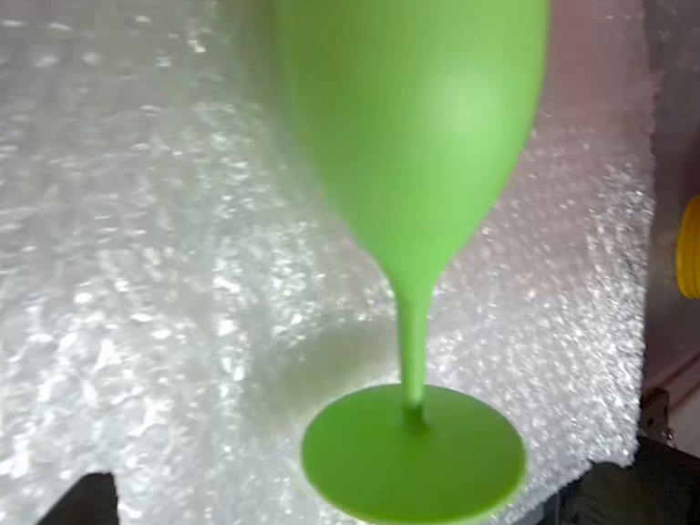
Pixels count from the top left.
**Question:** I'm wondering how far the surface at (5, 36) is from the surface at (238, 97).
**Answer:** About 6.7 cm.

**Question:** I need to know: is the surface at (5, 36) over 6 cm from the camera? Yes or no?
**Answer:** Yes.

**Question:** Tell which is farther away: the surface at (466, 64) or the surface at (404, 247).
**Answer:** The surface at (404, 247).

